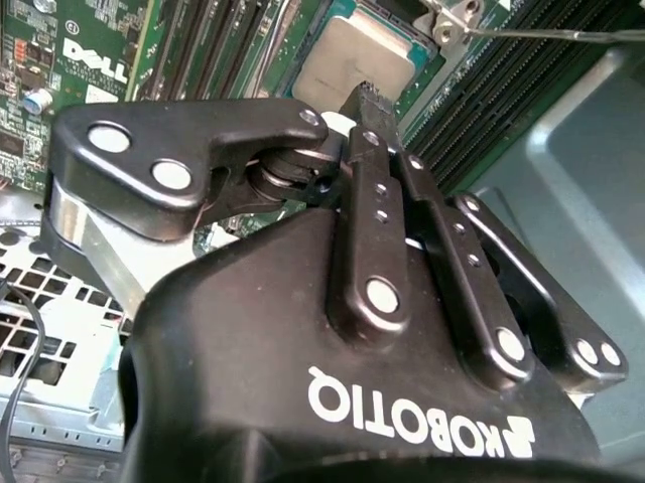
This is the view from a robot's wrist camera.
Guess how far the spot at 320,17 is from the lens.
15.9 centimeters

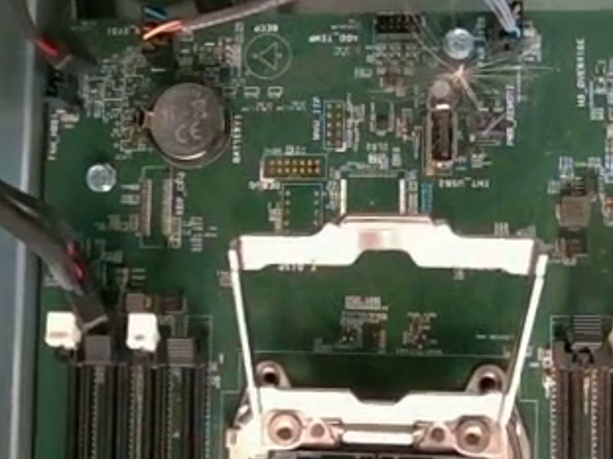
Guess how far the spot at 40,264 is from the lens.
21.0 centimeters

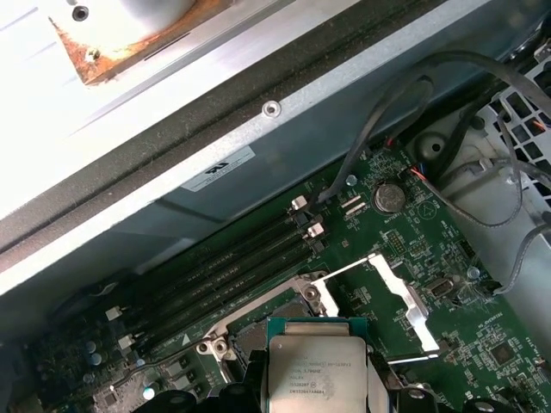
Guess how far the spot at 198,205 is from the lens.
16.5 centimeters

